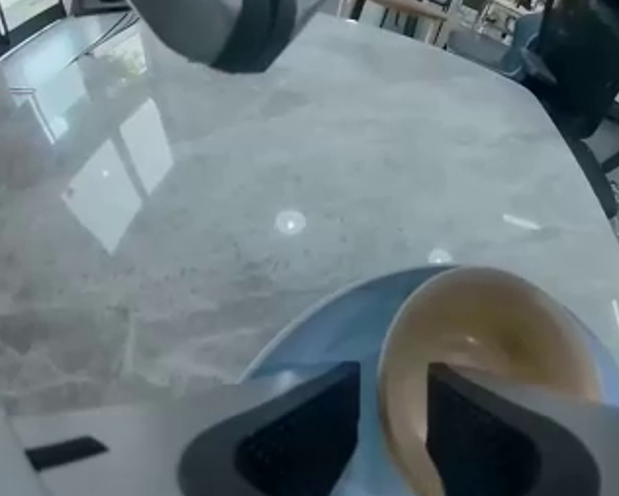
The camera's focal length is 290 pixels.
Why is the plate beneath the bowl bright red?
The plate beneath the bowl is blue, not bright red.

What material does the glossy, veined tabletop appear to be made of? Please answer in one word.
Marble

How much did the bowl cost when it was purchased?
The photo cannot show that.

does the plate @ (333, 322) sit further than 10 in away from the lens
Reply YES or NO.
NO

